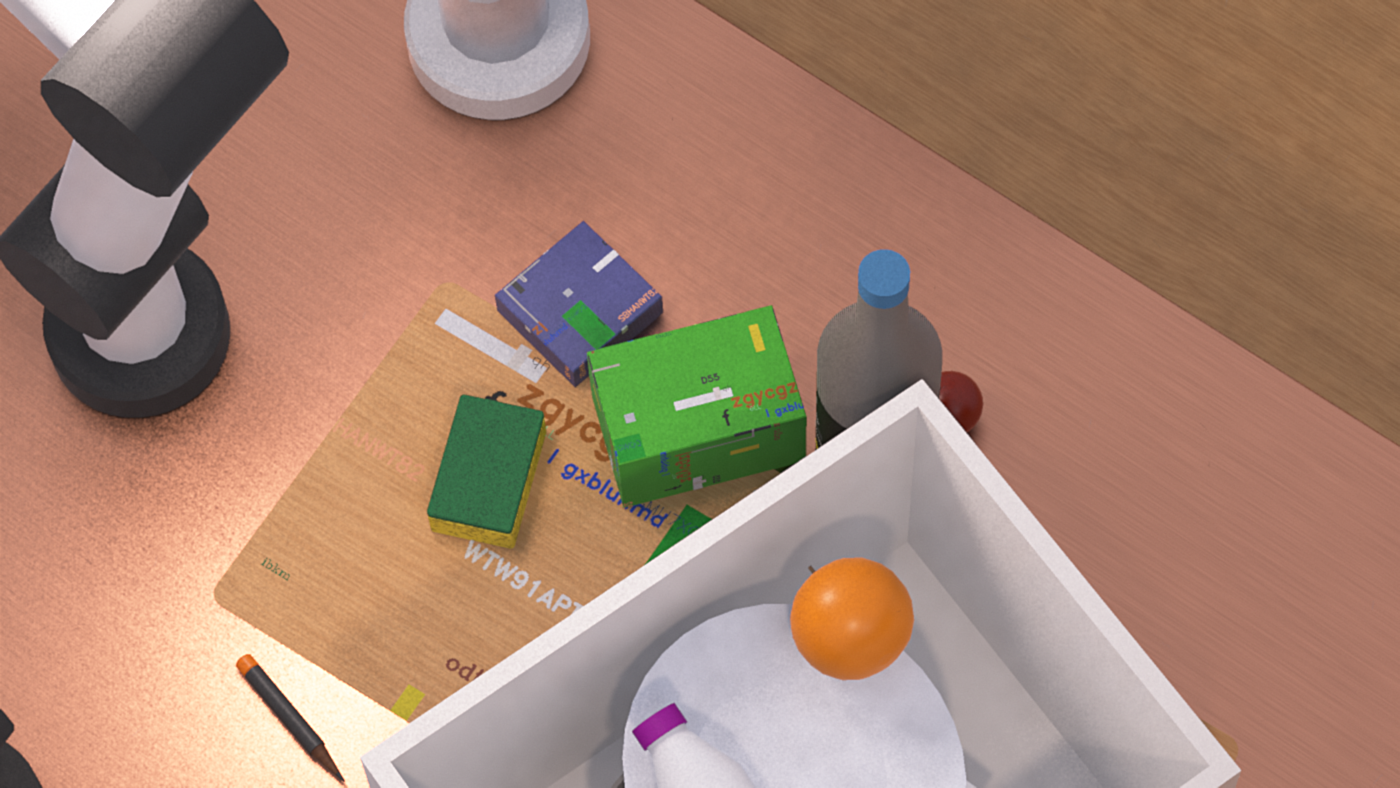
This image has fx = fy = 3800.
Question: How far would I have to move to get from the marker at pixel (286, 712) to the box at pixel (698, 406) in a straight line in m?
Answer: 0.32

Question: Give me the range from the camera to the sponge at pixel (486, 471). (Unit: m)
Answer: 2.43

Question: Camera-wise, the spot at (1399, 318) or the box at pixel (698, 406), which is closer?
Answer: box at pixel (698, 406)

